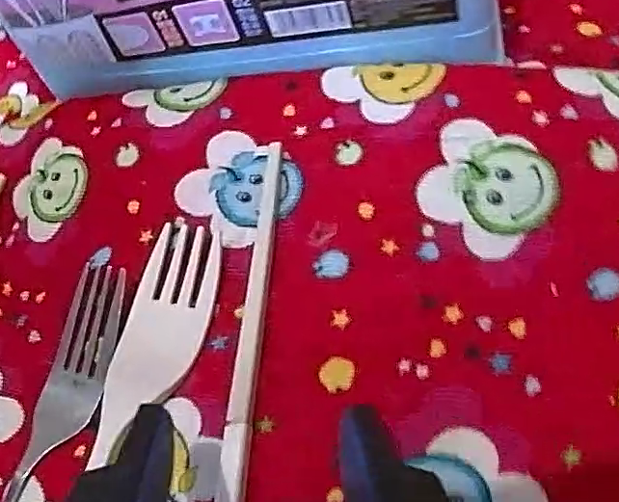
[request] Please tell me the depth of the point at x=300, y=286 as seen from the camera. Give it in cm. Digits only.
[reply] 15.9
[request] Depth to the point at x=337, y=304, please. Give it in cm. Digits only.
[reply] 15.4
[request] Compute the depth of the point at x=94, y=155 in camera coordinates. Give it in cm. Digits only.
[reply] 19.3
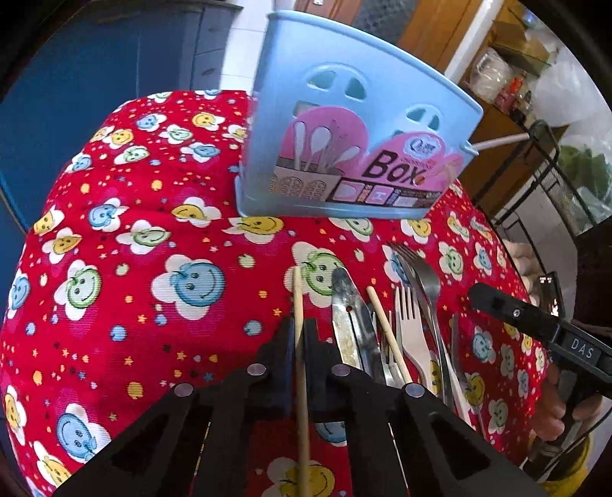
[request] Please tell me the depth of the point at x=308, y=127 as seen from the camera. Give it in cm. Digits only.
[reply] 11.0
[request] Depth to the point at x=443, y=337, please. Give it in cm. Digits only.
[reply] 15.1
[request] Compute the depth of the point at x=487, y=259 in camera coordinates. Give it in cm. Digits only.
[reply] 22.4
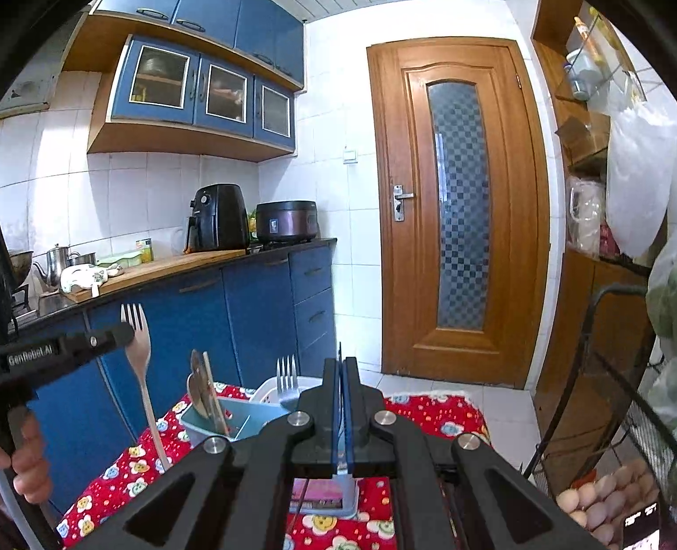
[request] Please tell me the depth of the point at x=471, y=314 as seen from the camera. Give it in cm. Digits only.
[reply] 124.8
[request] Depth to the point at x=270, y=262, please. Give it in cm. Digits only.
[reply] 104.4
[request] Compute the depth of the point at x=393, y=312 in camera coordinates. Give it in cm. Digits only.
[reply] 141.1
